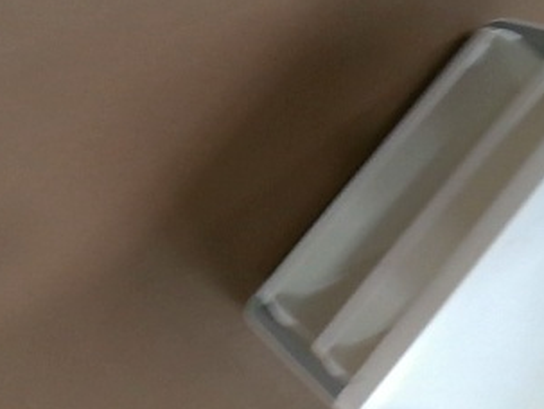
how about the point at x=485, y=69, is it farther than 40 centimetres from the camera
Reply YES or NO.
YES

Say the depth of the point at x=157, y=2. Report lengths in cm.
approx. 36.6 centimetres

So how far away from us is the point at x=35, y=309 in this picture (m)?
approx. 0.396 metres

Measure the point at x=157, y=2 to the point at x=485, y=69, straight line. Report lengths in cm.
approx. 24.6 centimetres

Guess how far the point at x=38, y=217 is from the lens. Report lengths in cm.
approx. 37.6 centimetres

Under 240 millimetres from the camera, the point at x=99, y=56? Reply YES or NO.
NO

